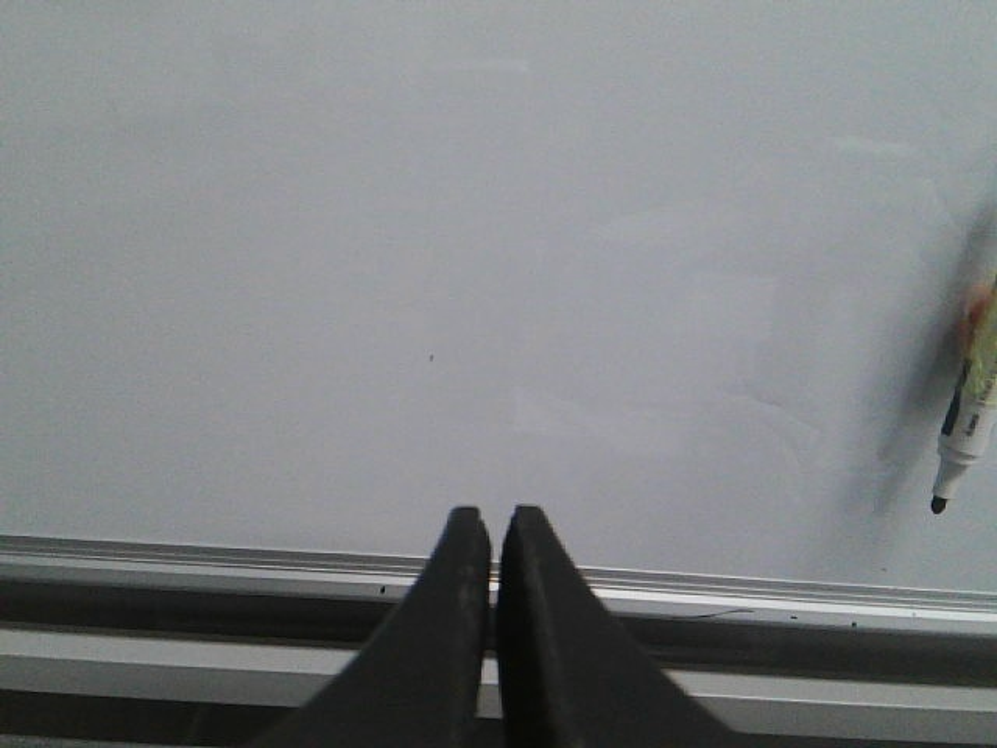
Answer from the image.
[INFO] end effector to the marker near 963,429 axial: 139 millimetres
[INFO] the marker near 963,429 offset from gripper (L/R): right by 161 millimetres
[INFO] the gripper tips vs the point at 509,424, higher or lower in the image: lower
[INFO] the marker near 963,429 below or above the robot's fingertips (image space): above
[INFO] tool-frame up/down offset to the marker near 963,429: down by 49 millimetres
